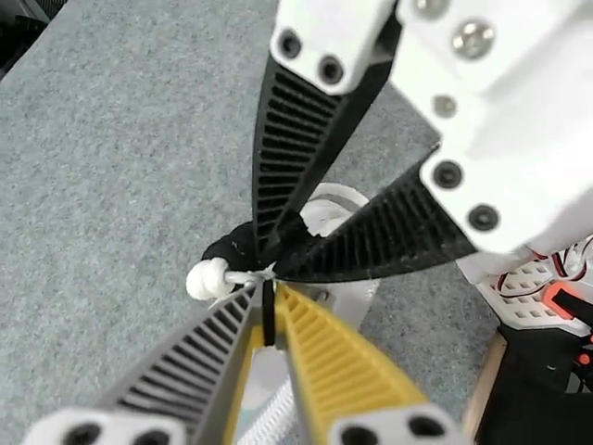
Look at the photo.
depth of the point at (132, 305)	12.6in
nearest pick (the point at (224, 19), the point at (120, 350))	the point at (120, 350)
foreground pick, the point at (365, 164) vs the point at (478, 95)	the point at (478, 95)
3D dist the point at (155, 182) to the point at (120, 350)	5.2in
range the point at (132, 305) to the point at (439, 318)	8.8in
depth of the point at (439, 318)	11.2in
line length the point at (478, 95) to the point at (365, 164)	9.8in
